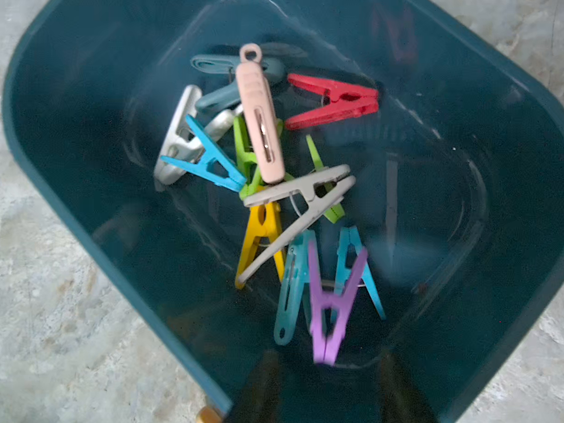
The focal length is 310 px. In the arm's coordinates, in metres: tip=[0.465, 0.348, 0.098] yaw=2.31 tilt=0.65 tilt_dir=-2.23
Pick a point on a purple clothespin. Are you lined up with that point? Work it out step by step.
Purple clothespin: at (329, 301)
Where the gripper would land, going straight down: (336, 323)
Error right in the image ≈ -0.004 m
Error up in the image ≈ 0.010 m
Image right, in the arm's axes = (cos(yaw), sin(yaw)) = (cos(2.31), sin(2.31)) = (-0.674, 0.739)
Image up, in the arm's axes = (-sin(yaw), cos(yaw)) = (-0.739, -0.674)
Move = error right × image right + error up × image up = -0.004 × (-0.674, 0.739) + 0.010 × (-0.739, -0.674) = (-0.005, -0.010) m
Goal = tip + move = (0.465, 0.348) + (-0.005, -0.010) = (0.460, 0.338) m
Length of the move = √((-0.005)² + (-0.010)²) = 0.011 m
Lined up (within 0.02 m)? 0.011 < 0.02, so yes
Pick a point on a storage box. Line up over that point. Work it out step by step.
Storage box: at (73, 76)
Where the gripper would land, going straight down: (336, 323)
Error right in the image ≈ -0.152 m
Error up in the image ≈ 0.125 m
Image right, in the arm's axes = (cos(yaw), sin(yaw)) = (cos(2.31), sin(2.31)) = (-0.674, 0.739)
Image up, in the arm's axes = (-sin(yaw), cos(yaw)) = (-0.739, -0.674)
Move = error right × image right + error up × image up = -0.152 × (-0.674, 0.739) + 0.125 × (-0.739, -0.674) = (0.010, -0.197) m
Goal = tip + move = (0.465, 0.348) + (0.010, -0.197) = (0.475, 0.151) m
Length of the move = √(0.010² + (-0.197)²) = 0.197 m
Lined up already (within 0.02 m)? 0.197 ≥ 0.02, so no
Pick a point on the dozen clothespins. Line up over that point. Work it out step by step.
Dozen clothespins: at (257, 123)
Where the gripper would land, going straight down: (336, 323)
Error right in the image ≈ -0.042 m
Error up in the image ≈ 0.096 m
Image right, in the arm's axes = (cos(yaw), sin(yaw)) = (cos(2.31), sin(2.31)) = (-0.674, 0.739)
Image up, in the arm's axes = (-sin(yaw), cos(yaw)) = (-0.739, -0.674)
Move = error right × image right + error up × image up = -0.042 × (-0.674, 0.739) + 0.096 × (-0.739, -0.674) = (-0.043, -0.096) m
Goal = tip + move = (0.465, 0.348) + (-0.043, -0.096) = (0.422, 0.252) m
Length of the move = √((-0.043)² + (-0.096)²) = 0.105 m
Lined up already (within 0.02 m)? 0.105 ≥ 0.02, so no
